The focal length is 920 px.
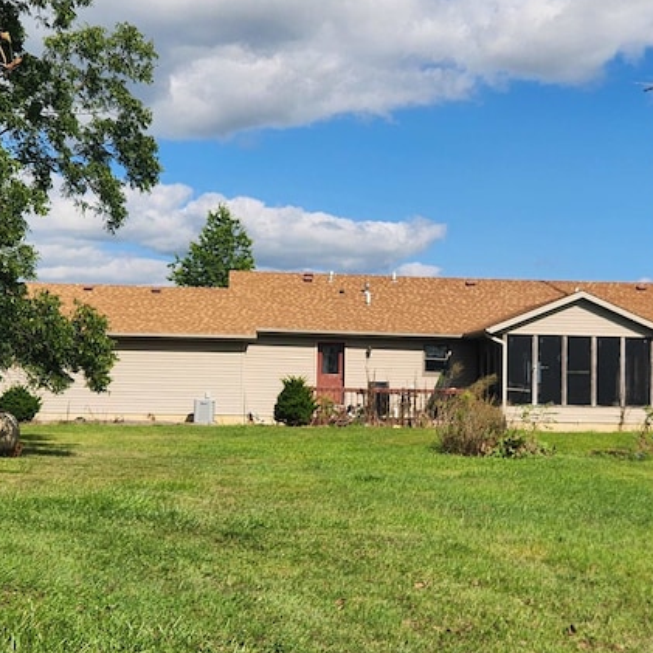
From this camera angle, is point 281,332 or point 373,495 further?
point 281,332

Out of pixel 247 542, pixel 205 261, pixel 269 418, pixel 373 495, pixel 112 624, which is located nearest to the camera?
pixel 112 624

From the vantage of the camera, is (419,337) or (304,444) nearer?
(304,444)

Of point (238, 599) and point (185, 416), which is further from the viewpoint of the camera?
point (185, 416)

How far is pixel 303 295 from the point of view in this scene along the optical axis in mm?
27814

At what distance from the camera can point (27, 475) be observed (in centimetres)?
1247

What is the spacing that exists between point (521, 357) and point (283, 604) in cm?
1882

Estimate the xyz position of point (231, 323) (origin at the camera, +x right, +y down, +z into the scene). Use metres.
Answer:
(-2.66, -0.09, 25.83)

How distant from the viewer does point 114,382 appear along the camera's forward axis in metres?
25.6

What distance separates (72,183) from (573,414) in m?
14.1

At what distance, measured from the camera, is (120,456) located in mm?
15523

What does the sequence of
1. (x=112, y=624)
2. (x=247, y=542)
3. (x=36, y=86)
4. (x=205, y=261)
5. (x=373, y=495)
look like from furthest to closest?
(x=205, y=261) → (x=36, y=86) → (x=373, y=495) → (x=247, y=542) → (x=112, y=624)

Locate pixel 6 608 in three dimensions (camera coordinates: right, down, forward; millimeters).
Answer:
(-1870, 1652, 5372)

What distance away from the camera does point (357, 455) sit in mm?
15798

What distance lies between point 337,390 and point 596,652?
64.2ft

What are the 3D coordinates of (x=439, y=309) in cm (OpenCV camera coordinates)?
(339, -51, 2756)

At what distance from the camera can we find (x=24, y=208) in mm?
14074

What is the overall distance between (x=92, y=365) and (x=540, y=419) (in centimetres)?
1256

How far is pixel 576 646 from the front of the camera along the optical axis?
549cm

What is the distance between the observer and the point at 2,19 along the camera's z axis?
16.0 m

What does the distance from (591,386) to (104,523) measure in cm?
1815

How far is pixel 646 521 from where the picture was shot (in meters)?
9.77

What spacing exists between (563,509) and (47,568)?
20.0ft
